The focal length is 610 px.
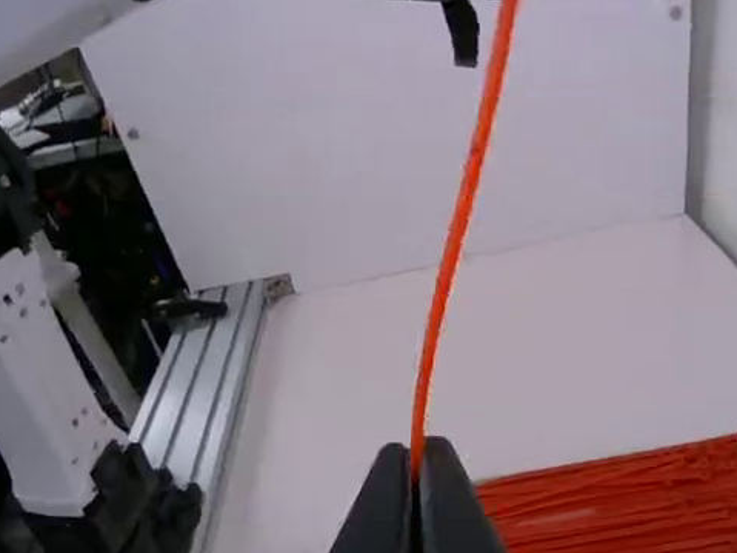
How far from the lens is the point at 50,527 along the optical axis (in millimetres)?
454

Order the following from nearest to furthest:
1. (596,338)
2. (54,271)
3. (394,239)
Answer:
(596,338)
(394,239)
(54,271)

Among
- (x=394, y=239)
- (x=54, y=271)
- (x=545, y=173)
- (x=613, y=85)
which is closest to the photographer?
(x=613, y=85)

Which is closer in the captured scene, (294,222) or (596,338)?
(596,338)

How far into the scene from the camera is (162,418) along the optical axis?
0.74m

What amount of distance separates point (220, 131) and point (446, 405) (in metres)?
0.46

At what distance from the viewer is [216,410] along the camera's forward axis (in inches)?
28.62

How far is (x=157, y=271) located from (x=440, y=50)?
1382mm

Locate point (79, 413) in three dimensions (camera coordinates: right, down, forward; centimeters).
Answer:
(-20.0, 9.5, 43.5)

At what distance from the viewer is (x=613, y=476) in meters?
0.56

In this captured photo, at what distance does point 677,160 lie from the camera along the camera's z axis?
0.84m

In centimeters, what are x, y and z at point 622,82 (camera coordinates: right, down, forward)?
(34.3, -26.2, 78.0)

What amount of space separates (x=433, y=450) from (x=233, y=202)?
2.698 ft

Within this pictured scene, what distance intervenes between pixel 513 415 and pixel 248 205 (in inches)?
18.49

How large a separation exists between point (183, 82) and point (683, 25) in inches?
25.60

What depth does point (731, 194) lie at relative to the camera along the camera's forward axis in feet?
2.58

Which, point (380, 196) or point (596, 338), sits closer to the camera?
point (596, 338)

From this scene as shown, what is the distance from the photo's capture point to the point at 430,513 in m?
0.07

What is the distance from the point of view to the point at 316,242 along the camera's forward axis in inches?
35.70

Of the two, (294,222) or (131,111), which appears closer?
(131,111)

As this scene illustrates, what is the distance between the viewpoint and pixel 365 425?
69.6 cm

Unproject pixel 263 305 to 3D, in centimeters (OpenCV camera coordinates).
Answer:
(-15.3, 4.3, 91.0)

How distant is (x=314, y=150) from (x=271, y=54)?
5.34 inches
